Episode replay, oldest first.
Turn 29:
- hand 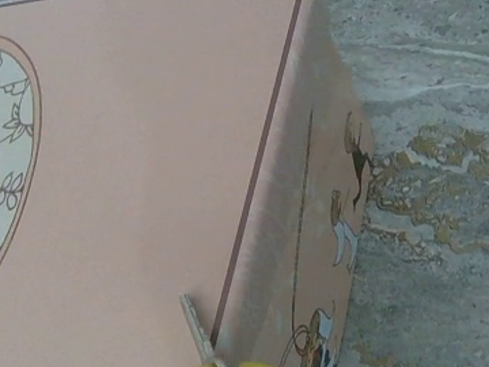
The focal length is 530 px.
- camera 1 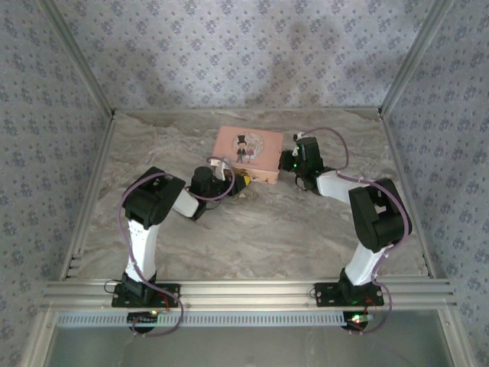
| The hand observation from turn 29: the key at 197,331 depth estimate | 10.0cm |
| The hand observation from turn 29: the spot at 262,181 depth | 11.2cm |
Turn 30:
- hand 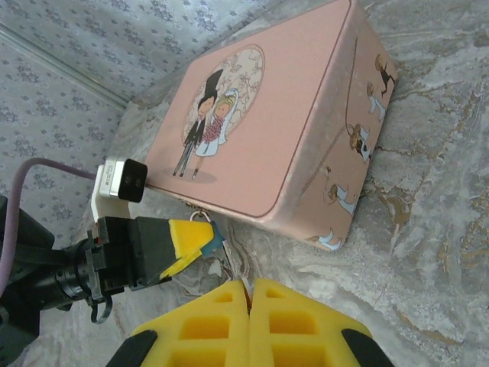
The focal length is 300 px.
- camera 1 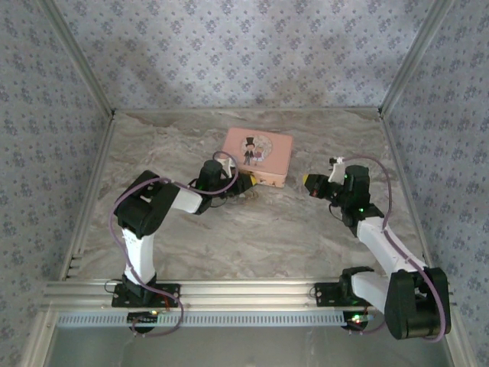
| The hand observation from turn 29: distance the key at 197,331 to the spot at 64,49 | 9.6cm |
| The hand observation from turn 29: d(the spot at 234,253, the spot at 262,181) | 1.6cm |
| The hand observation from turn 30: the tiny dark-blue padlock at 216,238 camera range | 27.5cm |
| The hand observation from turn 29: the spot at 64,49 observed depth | 15.3cm |
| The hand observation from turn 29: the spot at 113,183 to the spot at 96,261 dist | 1.9cm |
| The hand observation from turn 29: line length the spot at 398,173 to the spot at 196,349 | 11.5cm |
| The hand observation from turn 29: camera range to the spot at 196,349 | 10.3cm |
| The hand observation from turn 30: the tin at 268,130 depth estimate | 21.3cm |
